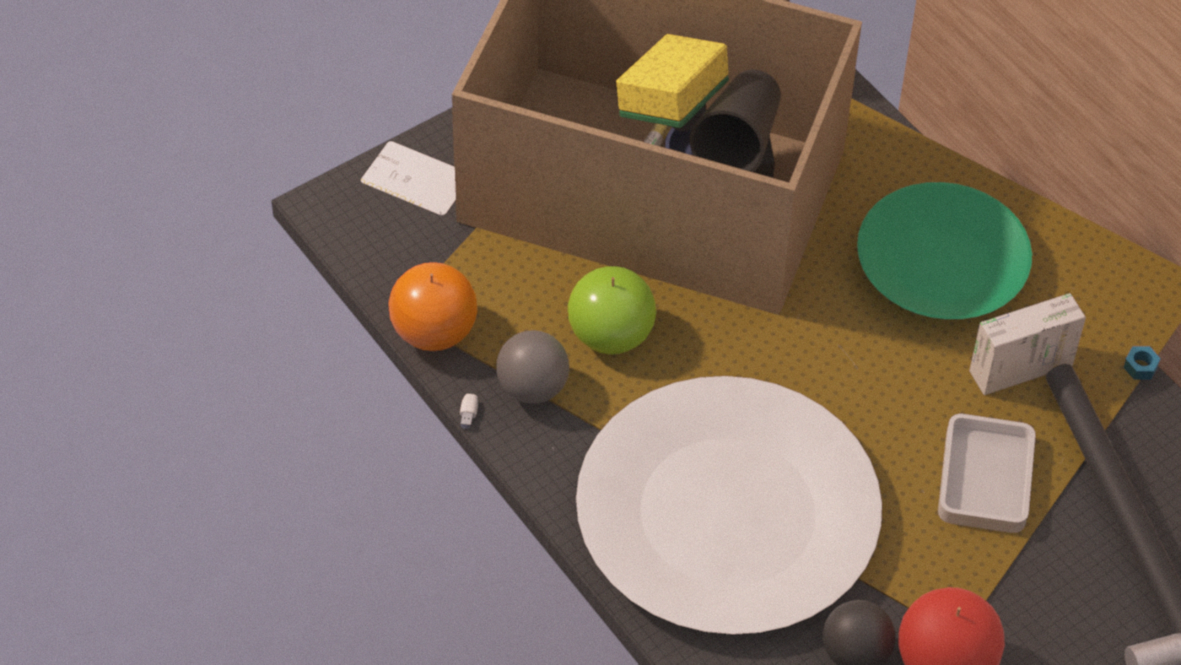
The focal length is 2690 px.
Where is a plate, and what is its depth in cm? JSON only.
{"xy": [729, 505], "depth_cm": 221.2}
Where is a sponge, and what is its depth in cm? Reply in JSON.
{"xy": [672, 81], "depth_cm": 226.7}
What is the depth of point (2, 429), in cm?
316.5
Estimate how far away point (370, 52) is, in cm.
352.8
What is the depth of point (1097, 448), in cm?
222.7
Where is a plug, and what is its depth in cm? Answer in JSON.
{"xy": [468, 410], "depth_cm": 225.9}
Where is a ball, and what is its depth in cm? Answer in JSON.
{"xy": [859, 634], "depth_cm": 208.8}
